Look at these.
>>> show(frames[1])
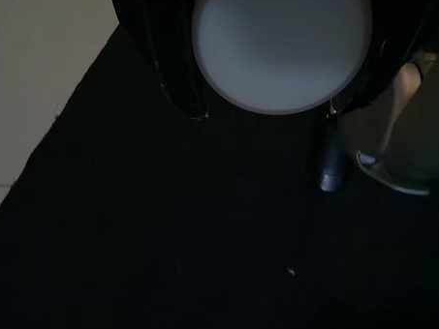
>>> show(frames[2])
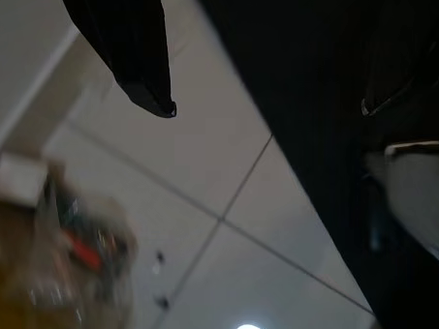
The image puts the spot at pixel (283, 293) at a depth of 614 mm.
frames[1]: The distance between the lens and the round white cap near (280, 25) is 73 mm.
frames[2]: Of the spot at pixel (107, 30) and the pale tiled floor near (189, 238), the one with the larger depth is the pale tiled floor near (189, 238).
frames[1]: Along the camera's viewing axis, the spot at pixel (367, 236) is 619 mm out.
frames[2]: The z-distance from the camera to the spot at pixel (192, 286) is 641 mm.
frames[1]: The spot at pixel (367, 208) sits 620 mm from the camera.
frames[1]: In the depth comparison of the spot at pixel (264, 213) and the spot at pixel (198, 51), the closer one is the spot at pixel (198, 51).
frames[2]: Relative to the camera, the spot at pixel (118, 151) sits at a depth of 691 mm.
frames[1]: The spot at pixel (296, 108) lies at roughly 83 mm from the camera.
